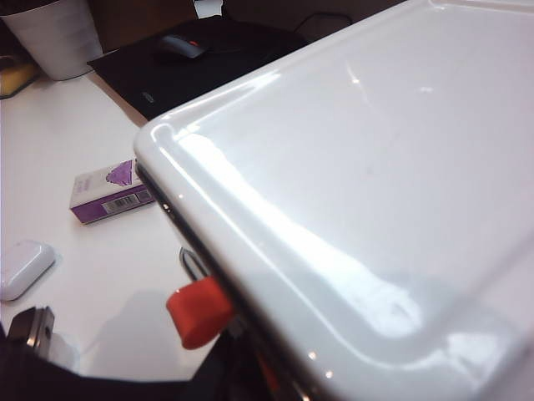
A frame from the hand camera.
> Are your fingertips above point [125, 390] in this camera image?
yes
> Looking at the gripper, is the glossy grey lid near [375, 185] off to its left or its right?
right
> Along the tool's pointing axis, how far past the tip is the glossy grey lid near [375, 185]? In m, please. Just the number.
0.020
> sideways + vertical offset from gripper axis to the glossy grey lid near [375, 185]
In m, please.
right by 0.034, up by 0.036
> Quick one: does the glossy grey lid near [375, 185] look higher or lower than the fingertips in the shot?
higher
